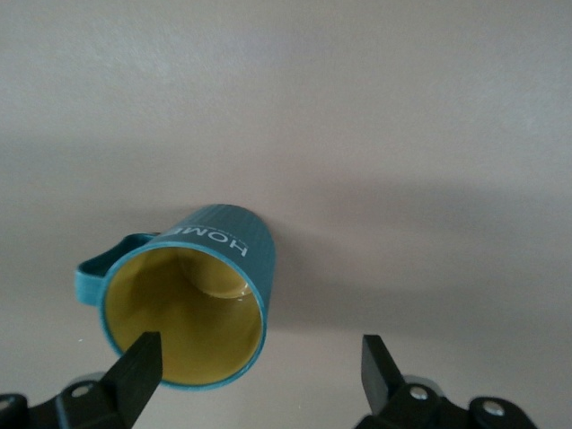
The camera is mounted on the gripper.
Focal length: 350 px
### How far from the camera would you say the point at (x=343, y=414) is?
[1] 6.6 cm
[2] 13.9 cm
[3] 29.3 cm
[3]

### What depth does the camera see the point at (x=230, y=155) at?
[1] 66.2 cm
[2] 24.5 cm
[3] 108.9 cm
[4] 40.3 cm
[2]

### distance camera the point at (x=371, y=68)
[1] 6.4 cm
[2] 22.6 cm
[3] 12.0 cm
[2]

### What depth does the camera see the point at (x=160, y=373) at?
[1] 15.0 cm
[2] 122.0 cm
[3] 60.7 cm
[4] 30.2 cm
[1]

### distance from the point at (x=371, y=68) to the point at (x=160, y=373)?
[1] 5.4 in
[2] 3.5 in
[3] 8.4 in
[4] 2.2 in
[3]

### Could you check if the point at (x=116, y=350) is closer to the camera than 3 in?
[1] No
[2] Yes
[1]

